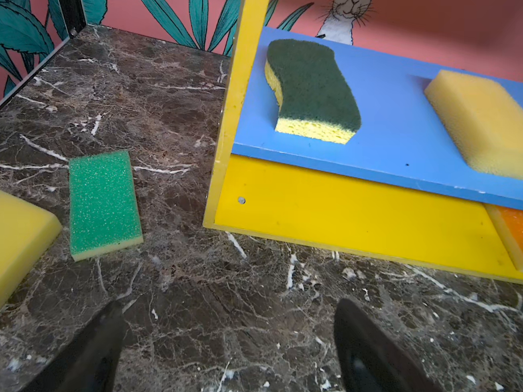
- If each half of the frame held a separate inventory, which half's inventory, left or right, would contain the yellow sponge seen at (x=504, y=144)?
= right
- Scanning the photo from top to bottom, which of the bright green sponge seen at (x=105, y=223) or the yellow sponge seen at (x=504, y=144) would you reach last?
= the bright green sponge
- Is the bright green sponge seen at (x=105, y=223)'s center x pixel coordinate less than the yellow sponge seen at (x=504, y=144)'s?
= yes
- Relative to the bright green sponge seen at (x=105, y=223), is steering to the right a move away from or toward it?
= away from
